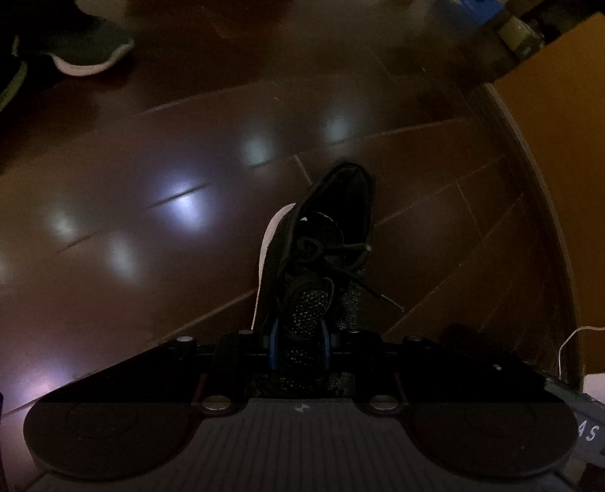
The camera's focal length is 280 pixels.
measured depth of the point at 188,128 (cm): 27.4
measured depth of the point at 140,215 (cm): 23.7
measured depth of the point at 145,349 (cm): 21.4
